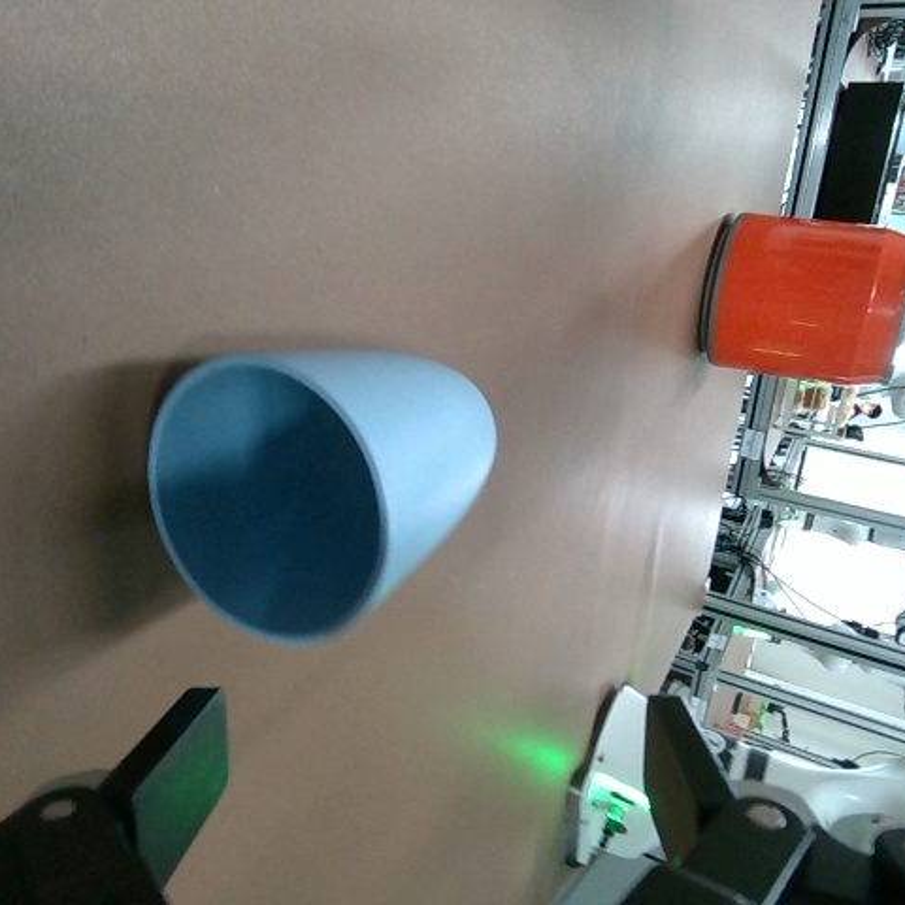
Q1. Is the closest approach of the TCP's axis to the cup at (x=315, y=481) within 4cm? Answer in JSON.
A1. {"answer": false}

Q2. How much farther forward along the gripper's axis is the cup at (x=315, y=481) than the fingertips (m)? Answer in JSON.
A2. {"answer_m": 0.092}

